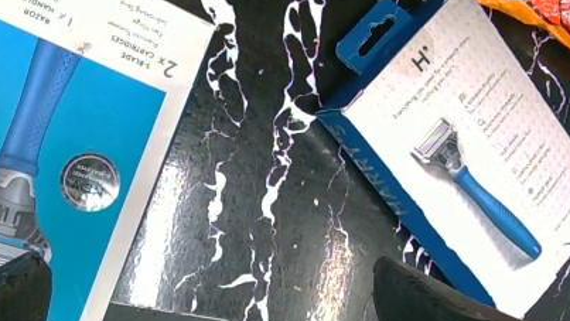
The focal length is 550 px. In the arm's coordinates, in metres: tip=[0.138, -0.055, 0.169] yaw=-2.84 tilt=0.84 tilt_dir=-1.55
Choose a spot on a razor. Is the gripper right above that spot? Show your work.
Razor: at (439, 150)
Where the gripper would land: (139, 218)
Error right in the image ≈ 0.175 m
Error up in the image ≈ 0.037 m
Image right, in the arm's axes = (cos(yaw), sin(yaw)) = (cos(-2.84), sin(-2.84)) = (-0.955, -0.297)
Image up, in the arm's axes = (-sin(yaw), cos(yaw)) = (0.297, -0.955)
Move = error right * image right + error up * image up = 0.175 * (-0.955, -0.297) + 0.037 * (0.297, -0.955) = (-0.156, -0.087) m
Goal = tip + move = (0.138, -0.055) + (-0.156, -0.087) = (-0.018, -0.142) m
Length of the move = sqrt((-0.156)^2 + (-0.087)^2) = 0.179 m
Lined up (within 0.02 m)? 0.179 >= 0.02, so no
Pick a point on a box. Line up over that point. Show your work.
Box: at (30, 143)
Where the gripper would land: (139, 218)
Error right in the image ≈ -0.052 m
Error up in the image ≈ 0.036 m
Image right, in the arm's axes = (cos(yaw), sin(yaw)) = (cos(-2.84), sin(-2.84)) = (-0.955, -0.297)
Image up, in the arm's axes = (-sin(yaw), cos(yaw)) = (0.297, -0.955)
Move = error right * image right + error up * image up = -0.052 * (-0.955, -0.297) + 0.036 * (0.297, -0.955) = (0.060, -0.019) m
Goal = tip + move = (0.138, -0.055) + (0.060, -0.019) = (0.198, -0.074) m
Length of the move = sqrt(0.060^2 + (-0.019)^2) = 0.063 m
Lined up before the move (within 0.02 m)? 0.063 >= 0.02, so no
